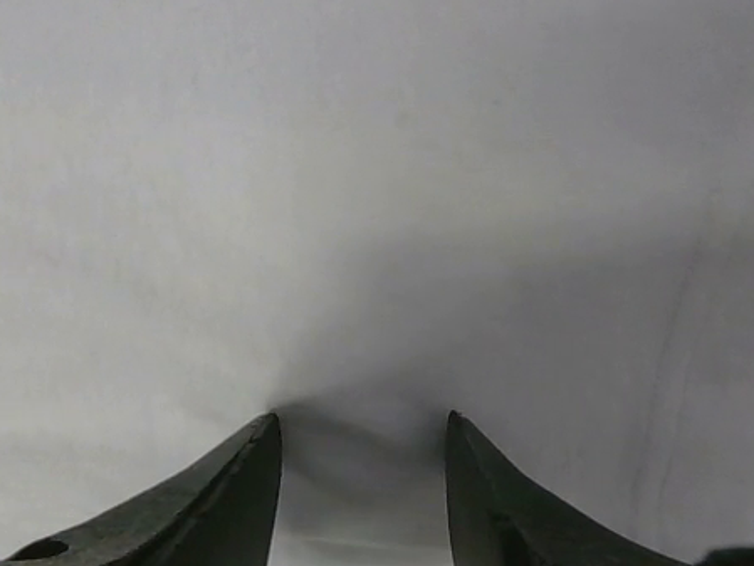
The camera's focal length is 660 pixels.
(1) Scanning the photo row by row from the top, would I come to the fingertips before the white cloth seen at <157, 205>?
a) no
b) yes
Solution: a
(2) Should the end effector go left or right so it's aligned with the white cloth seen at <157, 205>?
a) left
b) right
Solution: a
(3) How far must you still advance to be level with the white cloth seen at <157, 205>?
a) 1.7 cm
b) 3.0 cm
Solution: b
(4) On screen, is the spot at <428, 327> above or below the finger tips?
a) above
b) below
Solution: a
